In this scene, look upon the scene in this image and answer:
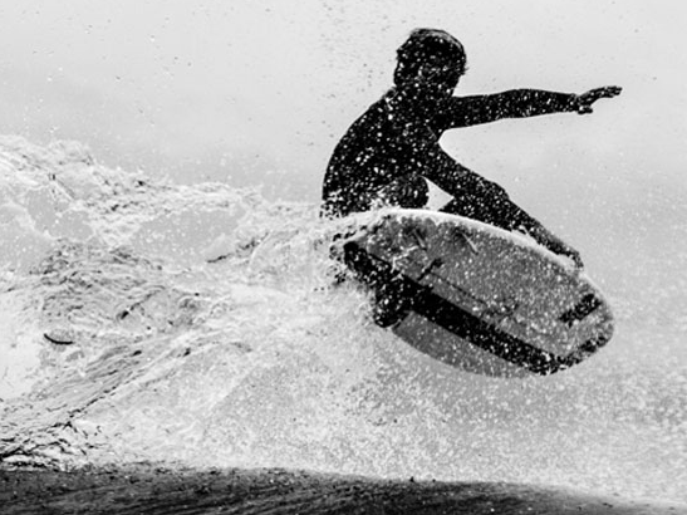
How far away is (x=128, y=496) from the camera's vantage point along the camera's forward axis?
6.68 meters

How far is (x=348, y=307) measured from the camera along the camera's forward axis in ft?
30.6

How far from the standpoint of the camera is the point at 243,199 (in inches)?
370

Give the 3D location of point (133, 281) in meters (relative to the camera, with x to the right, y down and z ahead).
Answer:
(-1.59, 0.19, 9.11)

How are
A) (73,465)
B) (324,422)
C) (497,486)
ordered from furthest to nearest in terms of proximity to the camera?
(324,422)
(73,465)
(497,486)

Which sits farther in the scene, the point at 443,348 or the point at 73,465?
the point at 443,348

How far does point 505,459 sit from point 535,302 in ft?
4.33

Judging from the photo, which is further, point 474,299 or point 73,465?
point 474,299

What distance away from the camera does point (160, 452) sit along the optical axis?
28.1ft

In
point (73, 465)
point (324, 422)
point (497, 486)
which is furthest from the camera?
point (324, 422)

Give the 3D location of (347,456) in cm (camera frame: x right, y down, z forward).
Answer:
(3, 151, 924)

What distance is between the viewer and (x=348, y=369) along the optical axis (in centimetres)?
937

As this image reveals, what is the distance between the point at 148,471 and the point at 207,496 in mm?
925

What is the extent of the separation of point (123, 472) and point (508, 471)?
140 inches

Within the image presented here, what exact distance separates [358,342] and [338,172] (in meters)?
1.38

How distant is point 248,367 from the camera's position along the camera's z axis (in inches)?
348

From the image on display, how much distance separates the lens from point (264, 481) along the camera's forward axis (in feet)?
22.4

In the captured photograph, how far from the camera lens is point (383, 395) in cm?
952

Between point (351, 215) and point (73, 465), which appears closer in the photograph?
point (73, 465)

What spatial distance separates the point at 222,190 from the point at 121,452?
7.76ft

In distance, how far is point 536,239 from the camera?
9.94 metres

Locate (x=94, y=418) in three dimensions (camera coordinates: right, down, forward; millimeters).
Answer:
(-1755, 1139, 8504)

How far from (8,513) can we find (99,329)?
2.54m
